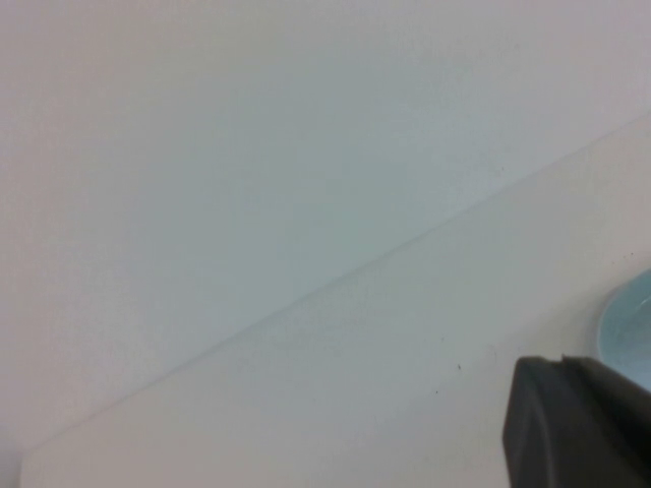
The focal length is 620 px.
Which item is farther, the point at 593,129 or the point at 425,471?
the point at 593,129

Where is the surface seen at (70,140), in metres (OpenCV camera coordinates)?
(-0.192, -0.082, 0.467)

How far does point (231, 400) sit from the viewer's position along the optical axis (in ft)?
1.890

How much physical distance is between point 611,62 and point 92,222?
0.514 meters

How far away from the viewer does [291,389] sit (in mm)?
556

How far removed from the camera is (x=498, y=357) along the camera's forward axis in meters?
0.495

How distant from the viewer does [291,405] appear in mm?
541

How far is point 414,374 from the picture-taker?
0.515 m

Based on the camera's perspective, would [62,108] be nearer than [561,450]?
No

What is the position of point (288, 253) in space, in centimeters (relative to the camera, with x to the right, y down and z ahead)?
(-3.8, 0.3, 59.3)

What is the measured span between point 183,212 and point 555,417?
1.542ft

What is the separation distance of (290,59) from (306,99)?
36 mm

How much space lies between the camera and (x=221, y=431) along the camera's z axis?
0.547 meters

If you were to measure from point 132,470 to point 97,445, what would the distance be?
67 mm

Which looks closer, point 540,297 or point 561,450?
point 561,450

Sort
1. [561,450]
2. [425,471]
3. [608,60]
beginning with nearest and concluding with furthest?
[561,450] < [425,471] < [608,60]

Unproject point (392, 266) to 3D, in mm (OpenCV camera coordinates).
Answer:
(67, 18, 645)

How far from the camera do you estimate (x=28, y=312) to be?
0.528 meters

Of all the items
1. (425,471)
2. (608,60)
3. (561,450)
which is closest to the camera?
(561,450)

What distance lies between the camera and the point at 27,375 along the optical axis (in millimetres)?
559

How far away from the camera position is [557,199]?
2.062ft

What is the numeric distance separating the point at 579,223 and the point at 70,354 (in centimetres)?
48.5

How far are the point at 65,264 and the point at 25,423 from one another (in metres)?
0.177
